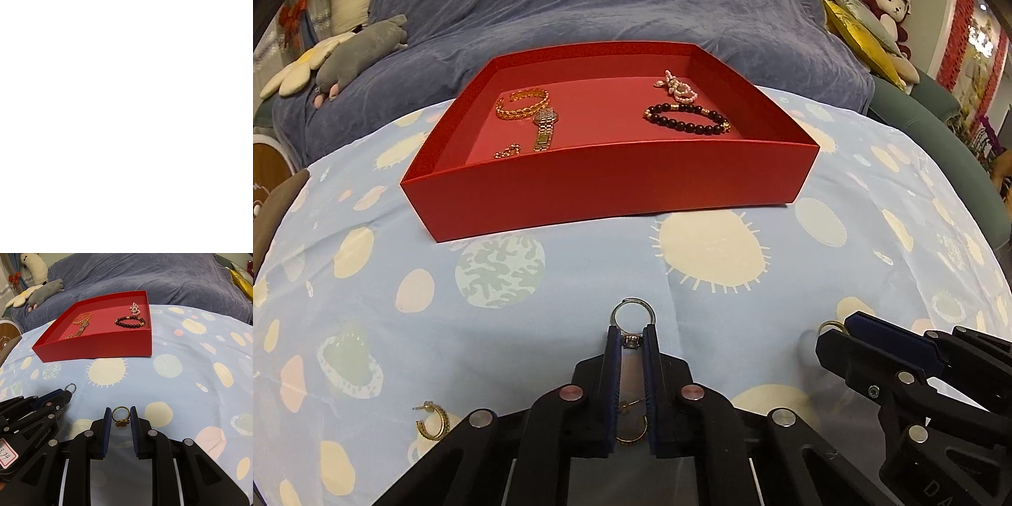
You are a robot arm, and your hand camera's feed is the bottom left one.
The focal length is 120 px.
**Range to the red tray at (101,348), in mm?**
183 millimetres.

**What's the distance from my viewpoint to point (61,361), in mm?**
215 millimetres.

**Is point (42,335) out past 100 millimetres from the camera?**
Yep.

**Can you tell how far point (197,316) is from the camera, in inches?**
10.3 inches.

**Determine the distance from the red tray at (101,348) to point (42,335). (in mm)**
166 millimetres.

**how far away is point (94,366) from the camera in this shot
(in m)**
0.195 metres.

